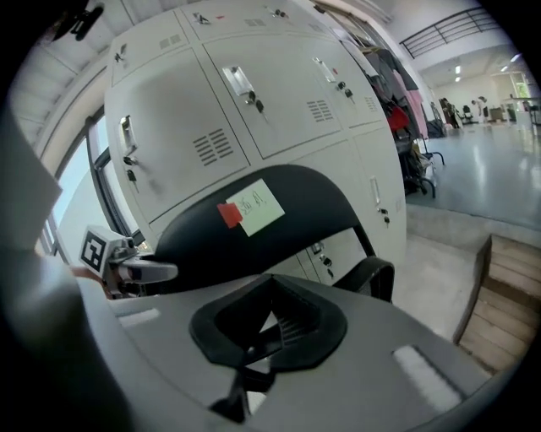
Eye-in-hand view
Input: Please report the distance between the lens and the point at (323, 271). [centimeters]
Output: 35.5 cm
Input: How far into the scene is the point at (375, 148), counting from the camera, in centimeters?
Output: 34.9 cm
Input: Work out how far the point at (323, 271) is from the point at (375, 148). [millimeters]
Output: 457 mm
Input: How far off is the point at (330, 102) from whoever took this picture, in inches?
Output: 11.0 in
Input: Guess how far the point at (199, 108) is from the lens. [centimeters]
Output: 20.3 cm
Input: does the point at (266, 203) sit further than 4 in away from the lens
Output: yes
